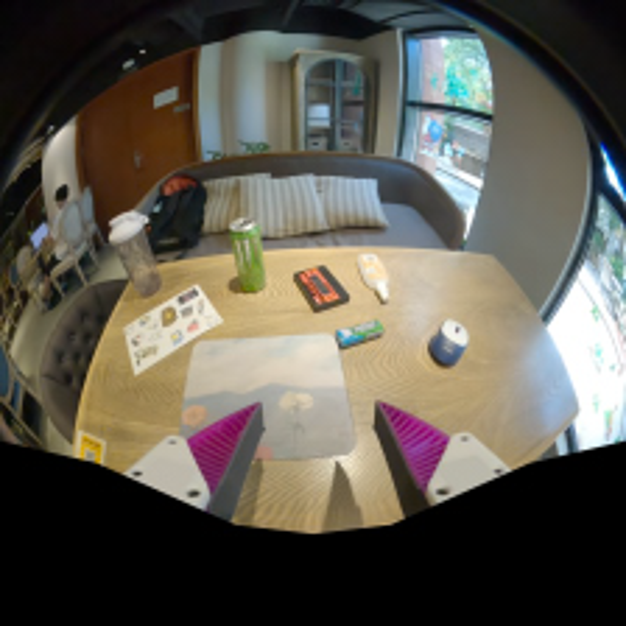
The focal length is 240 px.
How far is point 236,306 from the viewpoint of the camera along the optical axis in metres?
0.497

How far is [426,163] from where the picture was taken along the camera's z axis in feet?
5.664

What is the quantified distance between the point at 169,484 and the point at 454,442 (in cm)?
12.3

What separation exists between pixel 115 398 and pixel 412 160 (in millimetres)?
2646

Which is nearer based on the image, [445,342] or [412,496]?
[412,496]

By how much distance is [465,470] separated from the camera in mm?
65

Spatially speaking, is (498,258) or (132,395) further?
(498,258)

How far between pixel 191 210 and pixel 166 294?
34.75 inches

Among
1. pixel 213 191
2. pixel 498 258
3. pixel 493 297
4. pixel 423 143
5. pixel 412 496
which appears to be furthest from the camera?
pixel 423 143

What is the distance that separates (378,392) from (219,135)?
3.049 meters

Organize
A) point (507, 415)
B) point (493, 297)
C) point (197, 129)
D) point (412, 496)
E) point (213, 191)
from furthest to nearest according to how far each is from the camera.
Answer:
point (197, 129), point (213, 191), point (493, 297), point (507, 415), point (412, 496)

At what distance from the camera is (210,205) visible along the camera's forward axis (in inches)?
49.16

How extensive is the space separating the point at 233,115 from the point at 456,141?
2.250 m

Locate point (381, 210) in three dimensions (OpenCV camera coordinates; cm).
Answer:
(36.1, -53.8, 118.7)

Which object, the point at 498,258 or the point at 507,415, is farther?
the point at 498,258

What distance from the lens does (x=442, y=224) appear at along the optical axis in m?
1.135

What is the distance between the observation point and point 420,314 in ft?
1.576

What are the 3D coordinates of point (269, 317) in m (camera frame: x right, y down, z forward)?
(-0.086, 0.009, 0.476)

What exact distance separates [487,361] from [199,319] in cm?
59.6

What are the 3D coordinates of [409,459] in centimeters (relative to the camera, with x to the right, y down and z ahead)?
(4.1, 6.3, 8.5)

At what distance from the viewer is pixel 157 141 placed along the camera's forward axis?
189.0 centimetres

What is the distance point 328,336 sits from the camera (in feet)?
1.444

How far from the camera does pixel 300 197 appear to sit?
1.191 metres
